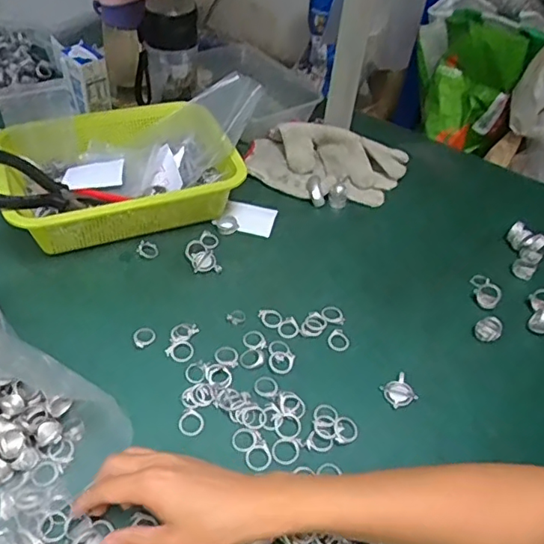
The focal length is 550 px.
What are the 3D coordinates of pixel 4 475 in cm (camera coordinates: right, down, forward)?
(-21.3, 16.2, 42.6)

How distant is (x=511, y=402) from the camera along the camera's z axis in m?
0.531

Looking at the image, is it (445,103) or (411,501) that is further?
(445,103)

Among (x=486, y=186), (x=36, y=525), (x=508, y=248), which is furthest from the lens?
(x=486, y=186)

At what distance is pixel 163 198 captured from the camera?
630 millimetres

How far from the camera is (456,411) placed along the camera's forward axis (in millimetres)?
512

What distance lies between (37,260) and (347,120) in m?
0.492

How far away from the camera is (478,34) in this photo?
167.4 centimetres

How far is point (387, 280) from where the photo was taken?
64.0 cm

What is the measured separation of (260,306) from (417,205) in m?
0.292

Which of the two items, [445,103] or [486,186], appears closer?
[486,186]

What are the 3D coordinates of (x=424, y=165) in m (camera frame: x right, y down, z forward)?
(0.214, -0.149, 0.788)

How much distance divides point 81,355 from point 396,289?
349 mm

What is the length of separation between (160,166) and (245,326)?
23.3 cm

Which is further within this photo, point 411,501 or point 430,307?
point 430,307

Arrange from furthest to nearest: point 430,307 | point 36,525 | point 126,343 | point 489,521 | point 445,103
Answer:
point 445,103 > point 430,307 > point 126,343 > point 36,525 > point 489,521

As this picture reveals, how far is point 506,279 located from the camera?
638mm

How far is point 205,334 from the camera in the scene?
1.804 feet

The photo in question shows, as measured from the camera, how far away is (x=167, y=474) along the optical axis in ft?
1.193

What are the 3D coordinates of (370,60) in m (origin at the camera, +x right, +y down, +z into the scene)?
(0.359, -0.774, 2.070)

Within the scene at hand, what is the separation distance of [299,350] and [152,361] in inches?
5.68

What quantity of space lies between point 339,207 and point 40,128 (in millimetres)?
389

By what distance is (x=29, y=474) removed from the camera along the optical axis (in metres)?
0.436
